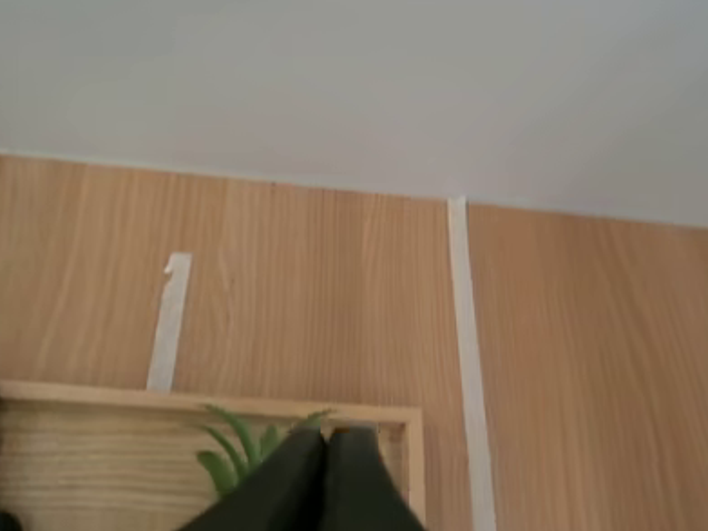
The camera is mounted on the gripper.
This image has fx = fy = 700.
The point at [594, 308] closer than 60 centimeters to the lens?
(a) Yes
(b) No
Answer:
(a)
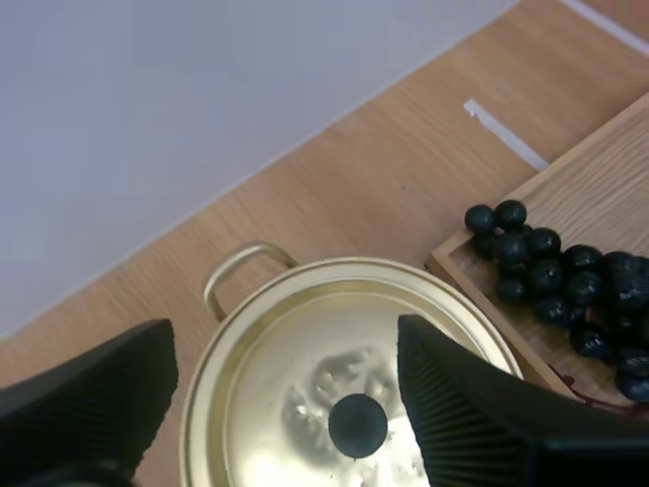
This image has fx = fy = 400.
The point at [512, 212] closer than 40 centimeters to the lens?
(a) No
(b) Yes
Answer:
(b)
